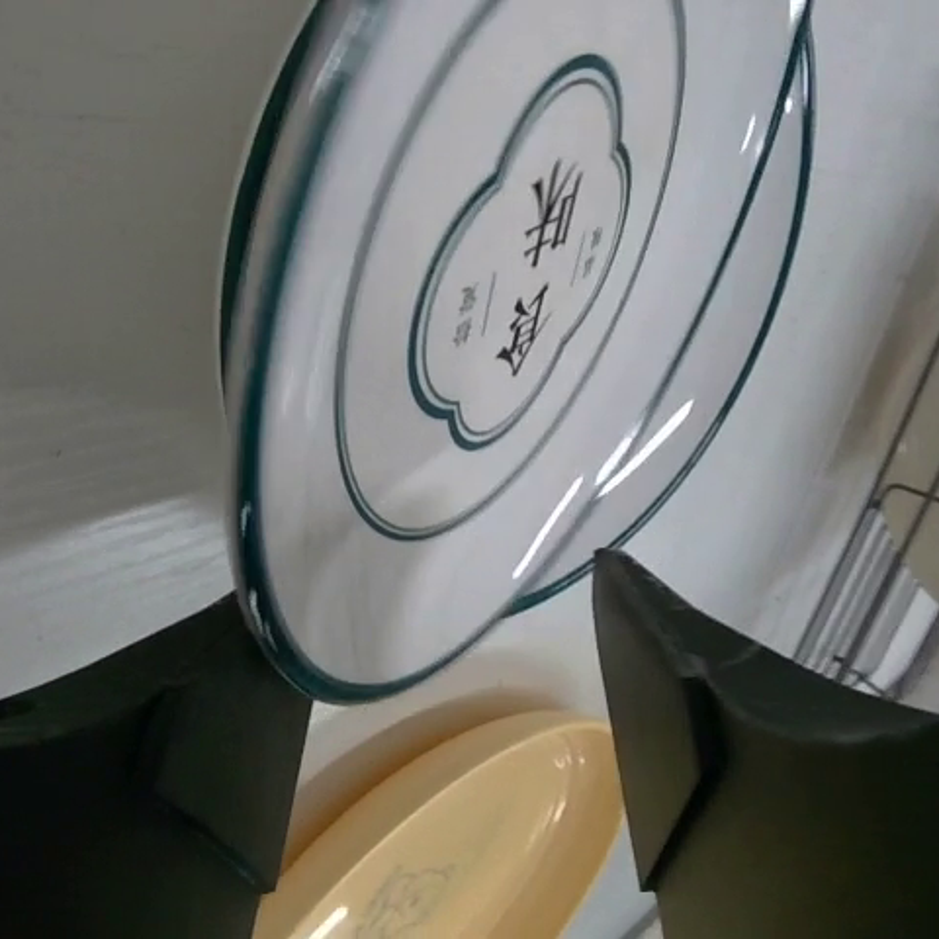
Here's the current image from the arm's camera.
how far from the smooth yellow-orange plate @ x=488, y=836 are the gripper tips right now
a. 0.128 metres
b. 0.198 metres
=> b.
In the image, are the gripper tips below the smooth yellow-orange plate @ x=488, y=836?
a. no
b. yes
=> a.
